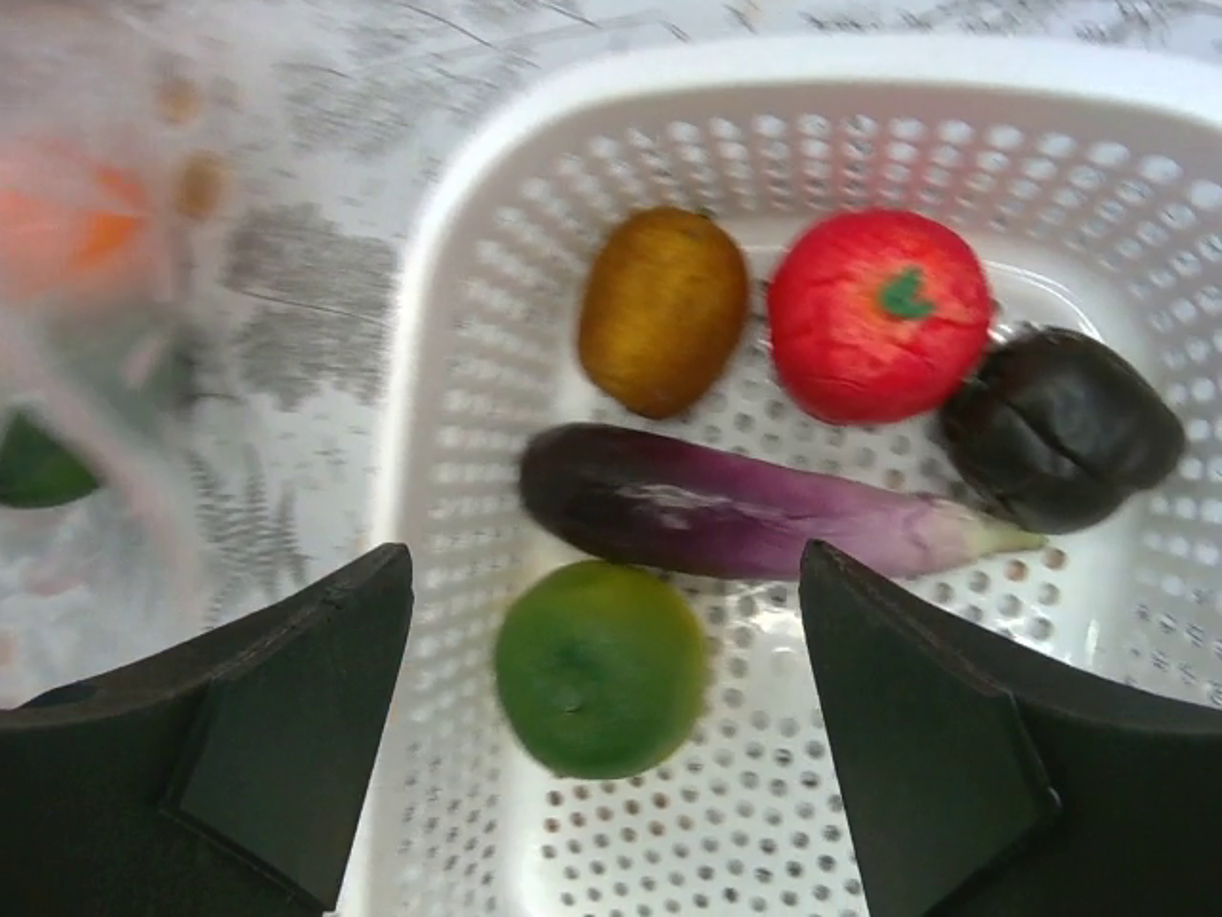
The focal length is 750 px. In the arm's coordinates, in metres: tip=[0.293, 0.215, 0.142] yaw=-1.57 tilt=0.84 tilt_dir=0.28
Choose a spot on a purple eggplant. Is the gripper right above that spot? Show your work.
Purple eggplant: pixel (726, 507)
Spot straight below the gripper: (693, 507)
Gap right in the picture ≈ 0.010 m
Gap up in the picture ≈ 0.000 m
Picture right, in the arm's axes = (cos(yaw), sin(yaw)) = (cos(-1.57), sin(-1.57)) = (0.001, -1.000)
Picture up, in the arm's axes = (-sin(yaw), cos(yaw)) = (1.000, 0.001)
Move = gap right × picture right + gap up × picture up = 0.010 × (0.001, -1.000) + 0.000 × (1.000, 0.001) = (0.000, -0.010) m
Goal = tip + move = (0.293, 0.215) + (0.000, -0.010) = (0.293, 0.205) m
Distance to move = √(0.000² + (-0.010)²) = 0.010 m
Lined up (within 0.02 m)? 0.010 < 0.02, so yes
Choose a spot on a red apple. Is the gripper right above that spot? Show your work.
Red apple: pixel (877, 312)
Spot straight below the gripper: (693, 507)
Gap right in the picture ≈ 0.052 m
Gap up in the picture ≈ 0.055 m
Picture right, in the arm's axes = (cos(yaw), sin(yaw)) = (cos(-1.57), sin(-1.57)) = (0.001, -1.000)
Picture up, in the arm's axes = (-sin(yaw), cos(yaw)) = (1.000, 0.001)
Move = gap right × picture right + gap up × picture up = 0.052 × (0.001, -1.000) + 0.055 × (1.000, 0.001) = (0.055, -0.052) m
Goal = tip + move = (0.293, 0.215) + (0.055, -0.052) = (0.348, 0.163) m
Distance to move = √(0.055² + (-0.052)²) = 0.076 m
Lined up (within 0.02 m)? 0.076 ≥ 0.02, so no
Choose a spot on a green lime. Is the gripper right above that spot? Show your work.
Green lime: pixel (600, 665)
Spot straight below the gripper: (693, 507)
Gap right in the picture ≈ -0.026 m
Gap up in the picture ≈ -0.049 m
Picture right, in the arm's axes = (cos(yaw), sin(yaw)) = (cos(-1.57), sin(-1.57)) = (0.001, -1.000)
Picture up, in the arm's axes = (-sin(yaw), cos(yaw)) = (1.000, 0.001)
Move = gap right × picture right + gap up × picture up = -0.026 × (0.001, -1.000) + (-0.049) × (1.000, 0.001) = (-0.049, 0.026) m
Goal = tip + move = (0.293, 0.215) + (-0.049, 0.026) = (0.244, 0.241) m
Distance to move = √((-0.049)² + 0.026²) = 0.055 m
Lined up (within 0.02 m)? 0.055 ≥ 0.02, so no
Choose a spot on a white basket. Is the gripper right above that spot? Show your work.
White basket: pixel (449, 383)
Spot straight below the gripper: (693, 507)
Gap right in the picture ≈ -0.071 m
Gap up in the picture ≈ 0.038 m
Picture right, in the arm's axes = (cos(yaw), sin(yaw)) = (cos(-1.57), sin(-1.57)) = (0.001, -1.000)
Picture up, in the arm's axes = (-sin(yaw), cos(yaw)) = (1.000, 0.001)
Move = gap right × picture right + gap up × picture up = -0.071 × (0.001, -1.000) + 0.038 × (1.000, 0.001) = (0.038, 0.071) m
Goal = tip + move = (0.293, 0.215) + (0.038, 0.071) = (0.331, 0.286) m
Distance to move = √(0.038² + 0.071²) = 0.081 m
Lined up (within 0.02 m)? 0.081 ≥ 0.02, so no
